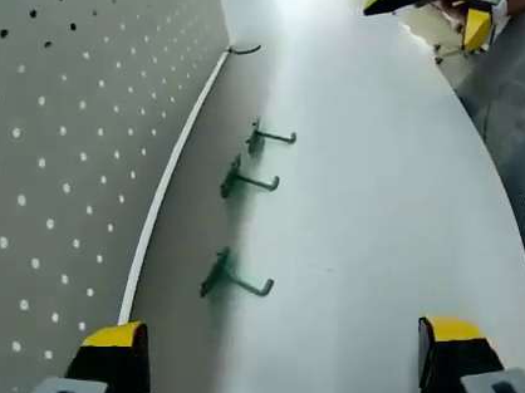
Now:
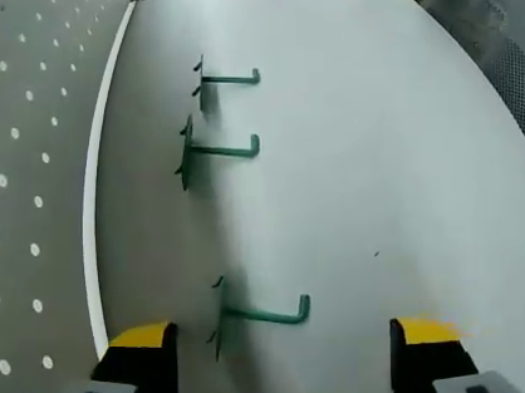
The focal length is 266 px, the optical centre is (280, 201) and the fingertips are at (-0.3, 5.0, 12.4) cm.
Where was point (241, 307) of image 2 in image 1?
[230, 272]
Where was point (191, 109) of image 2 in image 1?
[242, 151]
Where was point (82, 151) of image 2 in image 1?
[156, 176]
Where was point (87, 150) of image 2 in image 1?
[161, 175]
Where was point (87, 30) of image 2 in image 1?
[173, 68]
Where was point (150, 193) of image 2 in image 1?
[200, 195]
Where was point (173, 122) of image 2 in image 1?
[228, 157]
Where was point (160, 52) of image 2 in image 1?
[235, 107]
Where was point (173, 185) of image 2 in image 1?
[217, 193]
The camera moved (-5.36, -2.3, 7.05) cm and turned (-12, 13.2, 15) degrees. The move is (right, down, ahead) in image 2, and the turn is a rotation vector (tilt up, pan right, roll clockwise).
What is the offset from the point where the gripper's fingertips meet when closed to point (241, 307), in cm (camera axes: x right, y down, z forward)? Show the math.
In image 1: (230, 272)
Lens distortion: small
With the camera's turn undone = (230, 272) rotated by (12, -13.2, -15) degrees = (180, 237)
Shift in y = 237 − 307 = -70 px
Pixels from centre = 237 − 201 = 36 px
Depth = (focal length × move down − pixels from centre × move ahead) ÷ shift = (266 × (-2.3) − 36 × 7.05) ÷ (-70) = (-611.8 − 253.8) ÷ (-70) = -865.6 ÷ (-70) = 12.4 cm
Right of the camera ≈ -1.9 cm
Down from the camera ≈ 5.3 cm
Offset = (right, down, depth) − fingertips = (-1.9, 5.3, 12.4) − (-0.3, 5.0, 12.4) = (-1.6, 0.3, 0.0) cm
Is that point where the fingertips would close? yes
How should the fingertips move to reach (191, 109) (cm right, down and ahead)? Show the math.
In image 1: (242, 151)
Lens distortion: too large to triangulate
Depth ≈ 16.5 cm
Right of the camera ≈ -6.0 cm
Down from the camera ≈ -6.2 cm
Offset = (right, down, depth) − fingertips = (-6.0, -6.2, 16.5) − (-0.3, 5.0, 12.4) = (-5.7, -11.2, 4.1) cm
Is that point where the fingertips would close? no
